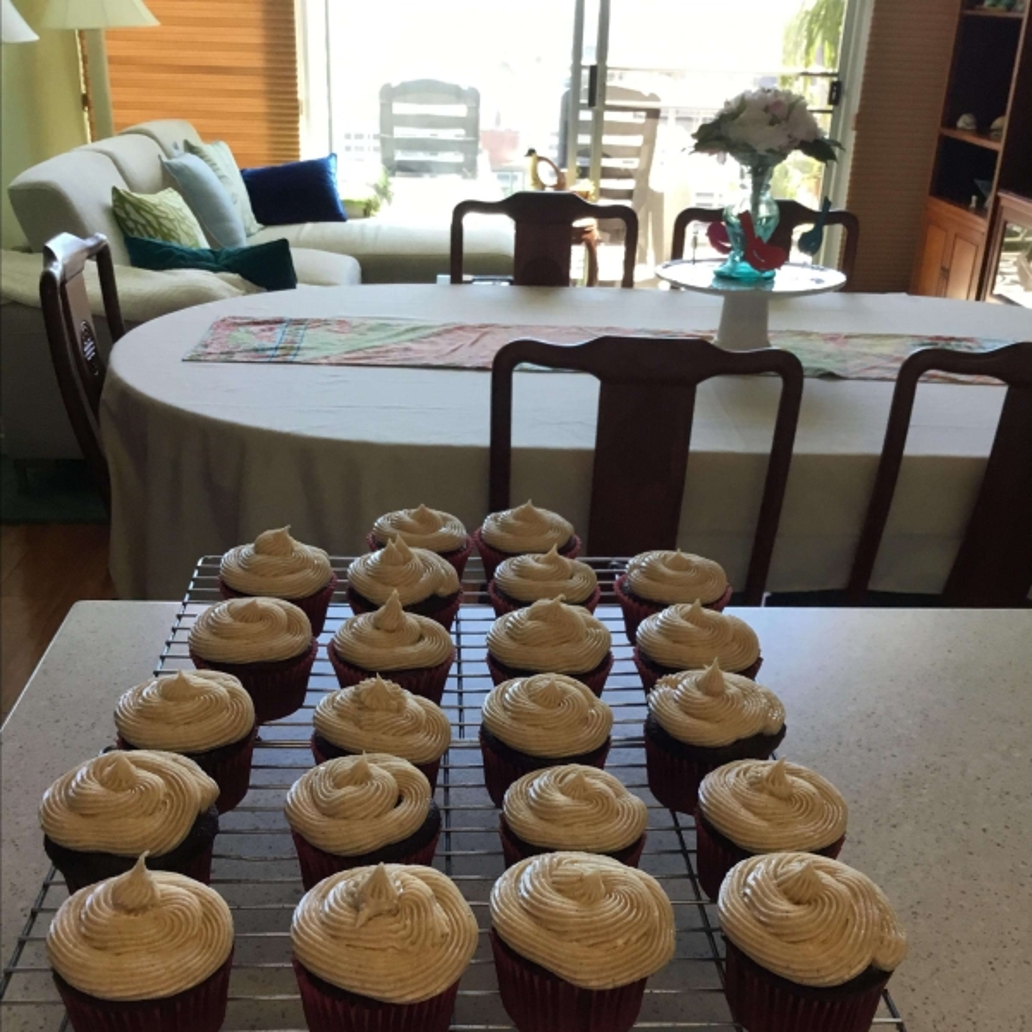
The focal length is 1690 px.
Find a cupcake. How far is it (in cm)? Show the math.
Position in the image: (578, 941)
Edges: (513, 1022), (633, 869)
Size in pixels = √((633 - 513)² + (1022 - 869)²) = 194 px
True size ≈ 7.7 cm
Depth = focal length · true size / size in pixels = 1690 · 7.7 / 194 = 67.1 cm
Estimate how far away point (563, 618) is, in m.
0.862
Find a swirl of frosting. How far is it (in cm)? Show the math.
Position in the image: (140, 936)
Edges: (47, 946), (231, 924)
Size in pixels = √((231 - 47)² + (946 - 924)²) = 185 px
True size ≈ 7.2 cm
Depth = focal length · true size / size in pixels = 1690 · 7.2 / 185 = 65.8 cm
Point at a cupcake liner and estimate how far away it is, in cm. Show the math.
Position in the image: (269, 681)
Edges: (193, 663), (307, 687)
Size in pixels = √((307 - 193)² + (687 - 663)²) = 116 px
True size ≈ 5.9 cm
Depth = focal length · true size / size in pixels = 1690 · 5.9 / 116 = 86.0 cm
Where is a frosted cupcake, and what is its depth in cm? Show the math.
Position in the image: (129, 817)
Edges: (42, 826), (215, 809)
Size in pixels = √((215 - 42)² + (826 - 809)²) = 174 px
True size ≈ 7.4 cm
Depth = focal length · true size / size in pixels = 1690 · 7.4 / 174 = 71.9 cm
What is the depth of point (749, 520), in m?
1.270
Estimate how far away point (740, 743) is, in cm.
79.5
